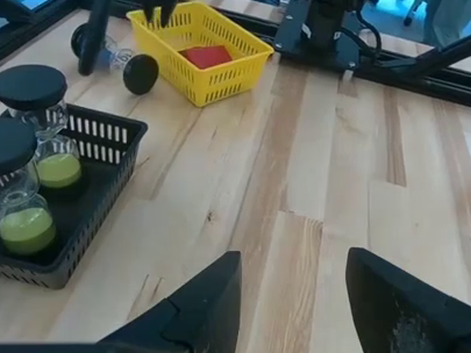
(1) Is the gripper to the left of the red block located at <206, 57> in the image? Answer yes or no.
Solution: No
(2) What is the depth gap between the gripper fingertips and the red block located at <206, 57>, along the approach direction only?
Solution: 0.403 m
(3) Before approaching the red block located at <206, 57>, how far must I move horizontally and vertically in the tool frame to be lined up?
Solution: 0.084 m left / 0.061 m up
